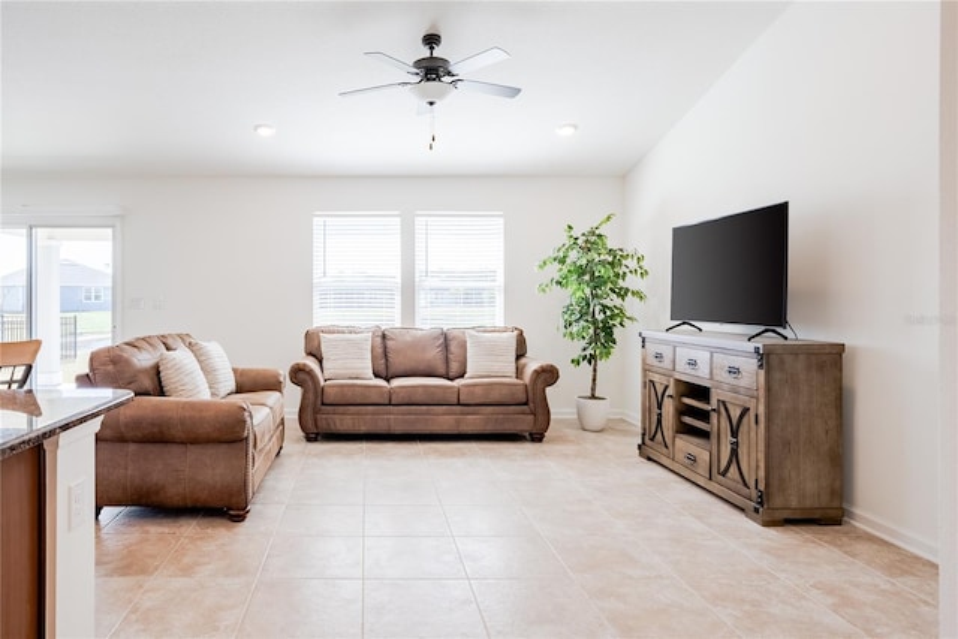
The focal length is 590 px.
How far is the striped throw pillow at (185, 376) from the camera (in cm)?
345.5
